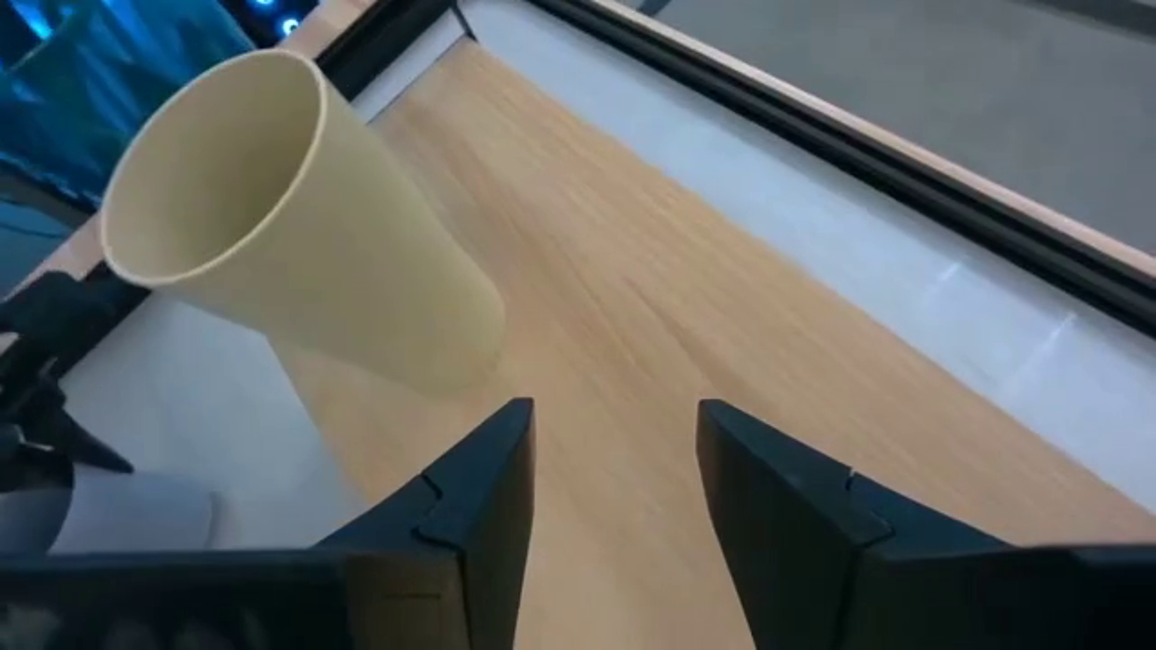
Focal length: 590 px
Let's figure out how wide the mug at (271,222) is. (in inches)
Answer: 2.7 in
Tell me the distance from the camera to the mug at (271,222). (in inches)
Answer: 5.5 in
